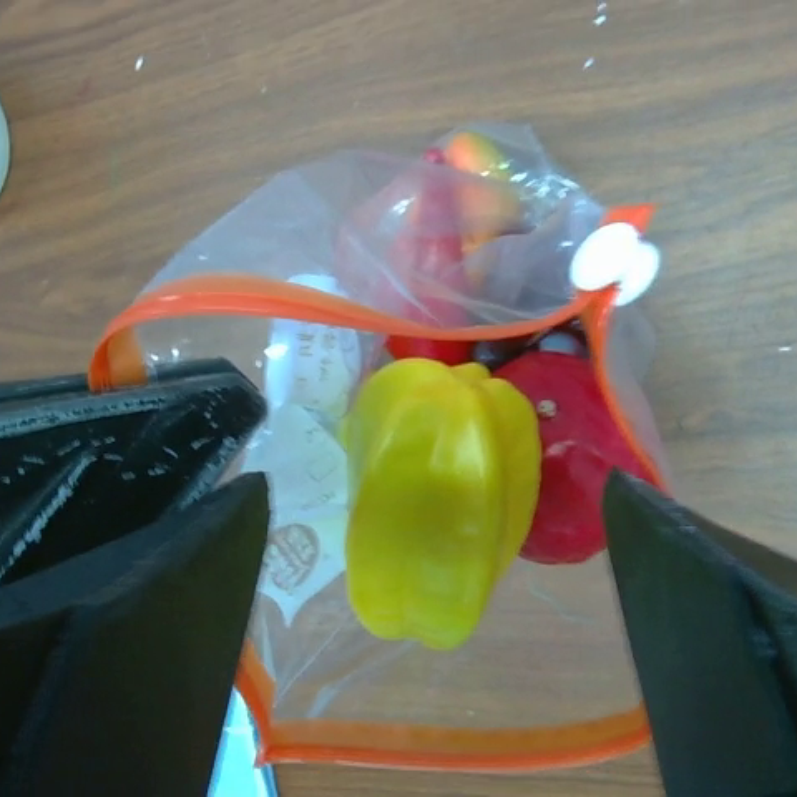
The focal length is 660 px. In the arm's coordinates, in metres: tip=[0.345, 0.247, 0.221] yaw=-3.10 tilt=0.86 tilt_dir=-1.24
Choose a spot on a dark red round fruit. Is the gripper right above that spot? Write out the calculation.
Dark red round fruit: at (583, 444)
Spot straight below the gripper: (446, 480)
Gap right in the picture ≈ 0.025 m
Gap up in the picture ≈ 0.003 m
Picture right, in the arm's axes = (cos(yaw), sin(yaw)) = (cos(-3.10), sin(-3.10)) = (-0.999, -0.042)
Picture up, in the arm's axes = (-sin(yaw), cos(yaw)) = (0.042, -0.999)
Move = gap right × picture right + gap up × picture up = 0.025 × (-0.999, -0.042) + 0.003 × (0.042, -0.999) = (-0.025, -0.004) m
Target = tip + move = (0.345, 0.247) + (-0.025, -0.004) = (0.320, 0.243) m
Length of the move = √((-0.025)² + (-0.004)²) = 0.025 m
Lined up (within 0.02 m)? 0.025 ≥ 0.02, so no
